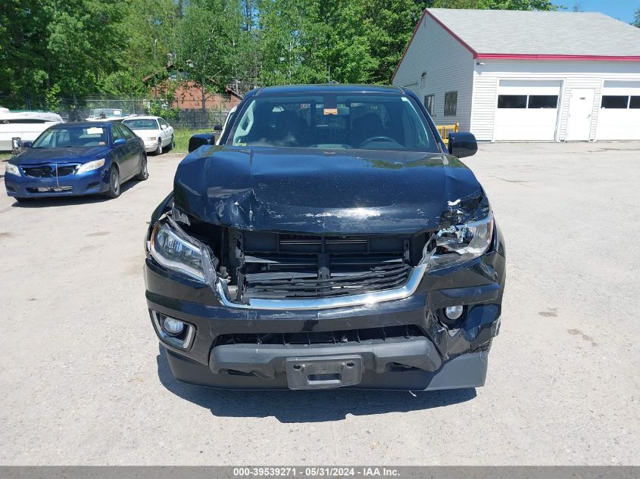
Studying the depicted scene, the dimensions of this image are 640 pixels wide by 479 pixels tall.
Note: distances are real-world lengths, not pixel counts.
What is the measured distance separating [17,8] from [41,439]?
98.8 ft

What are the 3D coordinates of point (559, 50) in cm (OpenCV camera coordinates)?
(1089, -861, 2308)

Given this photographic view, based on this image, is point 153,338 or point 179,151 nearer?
point 153,338

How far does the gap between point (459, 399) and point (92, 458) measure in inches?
80.5

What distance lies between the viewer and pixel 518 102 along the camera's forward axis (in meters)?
23.3

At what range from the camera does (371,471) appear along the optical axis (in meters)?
2.44

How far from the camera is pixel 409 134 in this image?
13.0 feet

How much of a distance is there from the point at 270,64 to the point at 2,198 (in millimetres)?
25742

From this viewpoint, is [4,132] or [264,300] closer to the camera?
[264,300]

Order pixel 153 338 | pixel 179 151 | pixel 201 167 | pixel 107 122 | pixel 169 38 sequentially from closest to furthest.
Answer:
pixel 201 167 < pixel 153 338 < pixel 107 122 < pixel 179 151 < pixel 169 38

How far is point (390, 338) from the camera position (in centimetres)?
249

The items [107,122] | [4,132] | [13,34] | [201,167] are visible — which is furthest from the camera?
[13,34]

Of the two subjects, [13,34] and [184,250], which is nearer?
[184,250]

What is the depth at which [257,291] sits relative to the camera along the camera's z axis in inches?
99.0

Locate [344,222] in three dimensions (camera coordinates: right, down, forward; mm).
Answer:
(121, -84, 2455)

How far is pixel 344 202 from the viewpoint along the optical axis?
2.52 m

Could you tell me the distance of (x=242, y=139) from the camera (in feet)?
13.0

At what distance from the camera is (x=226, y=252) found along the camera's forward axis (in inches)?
105

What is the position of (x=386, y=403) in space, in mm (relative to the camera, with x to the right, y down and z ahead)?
(397, 979, 3021)

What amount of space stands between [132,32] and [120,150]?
134ft

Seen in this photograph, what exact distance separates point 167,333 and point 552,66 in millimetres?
24525

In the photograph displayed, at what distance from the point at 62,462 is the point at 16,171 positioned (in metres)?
8.47

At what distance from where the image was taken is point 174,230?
8.74ft
